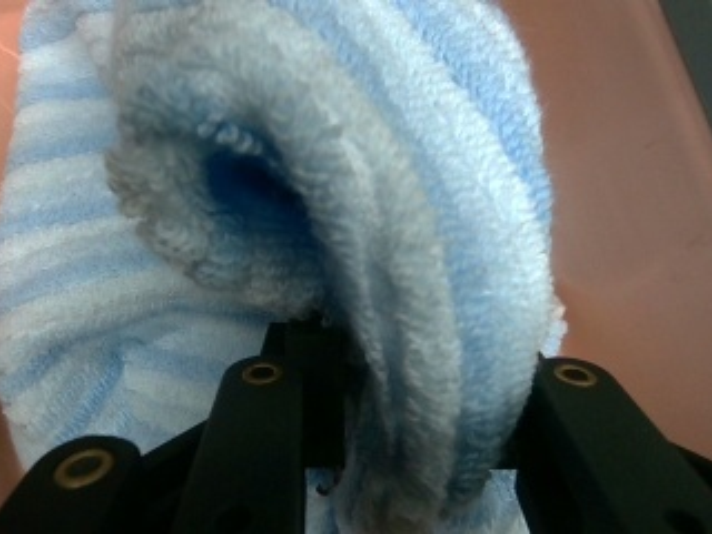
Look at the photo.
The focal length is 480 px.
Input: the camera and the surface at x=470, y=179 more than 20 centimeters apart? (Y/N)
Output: N.
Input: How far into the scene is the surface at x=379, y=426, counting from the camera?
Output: 7.7 centimeters.
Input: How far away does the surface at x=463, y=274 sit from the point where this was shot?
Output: 6.9 centimeters.
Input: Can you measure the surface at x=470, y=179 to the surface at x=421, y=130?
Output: 1.0 centimeters.
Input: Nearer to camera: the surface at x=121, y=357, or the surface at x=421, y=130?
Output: The surface at x=421, y=130.
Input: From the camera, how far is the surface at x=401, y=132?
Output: 6.9 centimeters.
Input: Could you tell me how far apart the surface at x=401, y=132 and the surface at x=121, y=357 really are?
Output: 8.9 centimeters.
